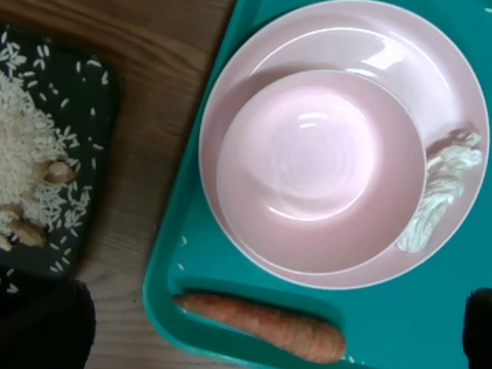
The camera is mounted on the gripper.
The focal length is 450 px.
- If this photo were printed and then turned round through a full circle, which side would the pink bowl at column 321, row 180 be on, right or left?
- right
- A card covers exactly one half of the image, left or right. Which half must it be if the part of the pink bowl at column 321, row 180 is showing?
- left
